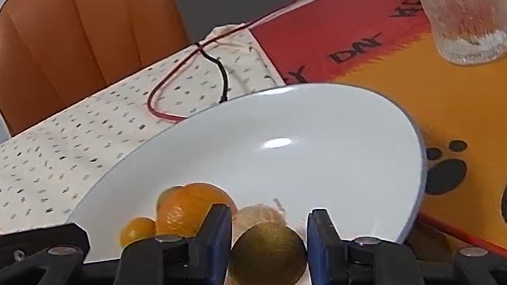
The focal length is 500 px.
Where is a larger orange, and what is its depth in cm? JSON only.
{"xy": [183, 211], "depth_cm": 24.1}
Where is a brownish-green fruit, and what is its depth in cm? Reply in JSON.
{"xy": [267, 258], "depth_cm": 11.9}
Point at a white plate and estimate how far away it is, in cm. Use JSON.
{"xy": [337, 148], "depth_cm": 28.1}
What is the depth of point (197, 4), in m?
1.997
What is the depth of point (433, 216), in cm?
23.7
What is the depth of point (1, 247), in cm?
13.4
